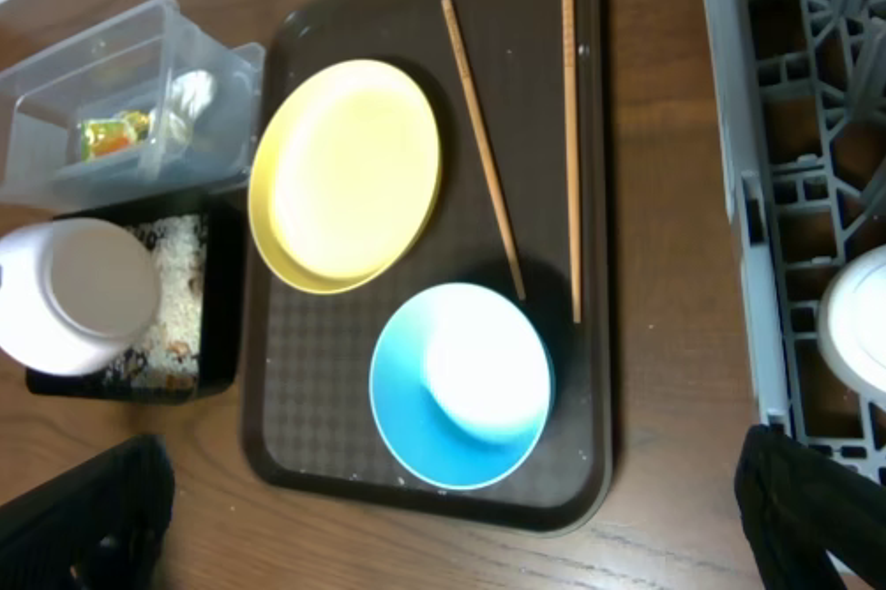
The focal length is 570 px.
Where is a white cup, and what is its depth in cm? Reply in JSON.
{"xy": [69, 310], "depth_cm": 38.4}
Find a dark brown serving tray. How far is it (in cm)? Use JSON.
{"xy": [316, 451], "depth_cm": 43.6}
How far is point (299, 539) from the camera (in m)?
0.434
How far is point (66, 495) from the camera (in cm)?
7.4
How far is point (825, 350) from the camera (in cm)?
22.2
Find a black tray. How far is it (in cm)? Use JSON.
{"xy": [187, 202], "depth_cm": 52.0}
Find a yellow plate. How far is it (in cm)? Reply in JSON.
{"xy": [345, 181], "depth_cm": 45.5}
